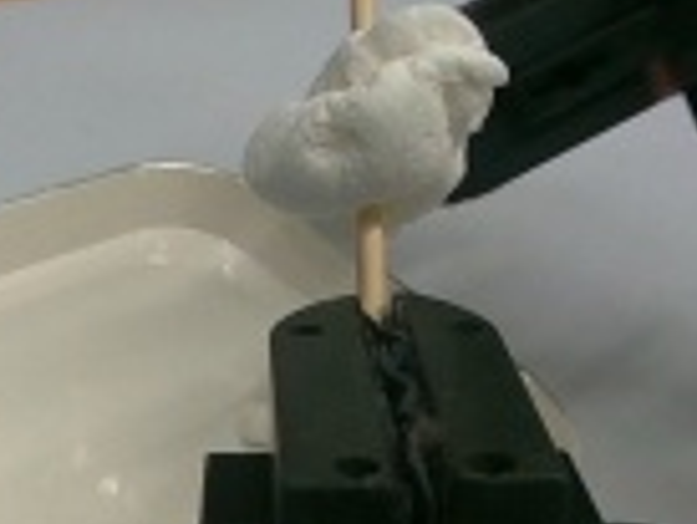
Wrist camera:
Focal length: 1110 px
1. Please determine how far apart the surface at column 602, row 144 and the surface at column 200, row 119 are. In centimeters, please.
approx 16.0 centimeters
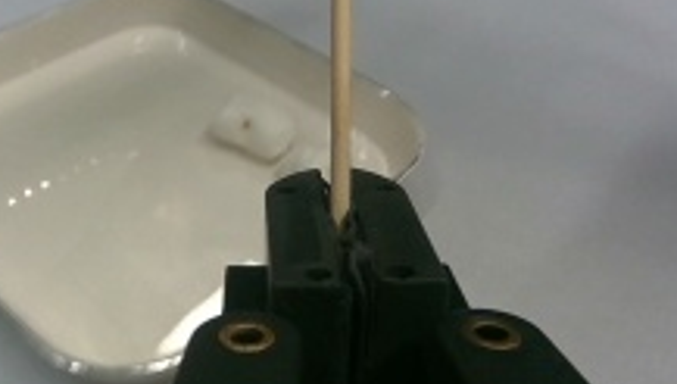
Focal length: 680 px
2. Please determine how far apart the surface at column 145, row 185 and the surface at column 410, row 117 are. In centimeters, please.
approx 9.4 centimeters
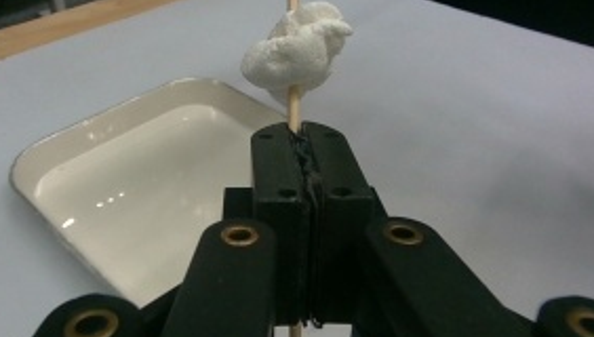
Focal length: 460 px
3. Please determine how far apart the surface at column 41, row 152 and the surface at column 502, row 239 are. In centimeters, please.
approx 25.9 centimeters
